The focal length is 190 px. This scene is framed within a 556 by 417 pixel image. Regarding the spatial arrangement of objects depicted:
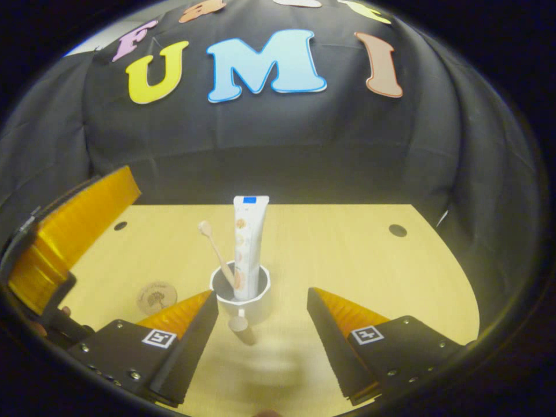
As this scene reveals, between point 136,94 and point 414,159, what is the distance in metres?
1.160

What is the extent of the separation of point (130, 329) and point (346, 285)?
36.1 centimetres

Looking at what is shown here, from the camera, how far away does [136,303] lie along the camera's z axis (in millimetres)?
258

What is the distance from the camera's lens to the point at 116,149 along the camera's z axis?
1.928 feet

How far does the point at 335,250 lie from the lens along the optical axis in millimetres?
416

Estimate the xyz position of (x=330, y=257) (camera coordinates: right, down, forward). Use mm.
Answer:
(122, 125, 397)

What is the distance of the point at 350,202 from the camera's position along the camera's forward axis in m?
0.663

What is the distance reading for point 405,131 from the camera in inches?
18.67

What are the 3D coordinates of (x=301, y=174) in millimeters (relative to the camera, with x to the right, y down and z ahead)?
(82, -135, 629)

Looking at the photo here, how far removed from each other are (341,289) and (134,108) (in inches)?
39.82

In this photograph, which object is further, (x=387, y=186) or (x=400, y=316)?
(x=387, y=186)

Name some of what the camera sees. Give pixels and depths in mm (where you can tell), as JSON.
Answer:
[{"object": "round brown coaster", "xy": [156, 295], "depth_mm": 289}, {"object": "white cup", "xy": [253, 304], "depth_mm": 213}, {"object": "toothbrush", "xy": [215, 252]}, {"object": "white toothpaste tube", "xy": [247, 243], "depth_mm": 215}, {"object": "wooden desktop", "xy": [354, 255], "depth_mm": 397}]

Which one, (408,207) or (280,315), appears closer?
(280,315)

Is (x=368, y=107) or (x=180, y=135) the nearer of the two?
(x=368, y=107)

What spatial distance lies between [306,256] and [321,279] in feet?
0.244

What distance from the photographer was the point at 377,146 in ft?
1.736

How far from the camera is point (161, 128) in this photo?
575 mm

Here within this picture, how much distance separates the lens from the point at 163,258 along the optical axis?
15.52 inches
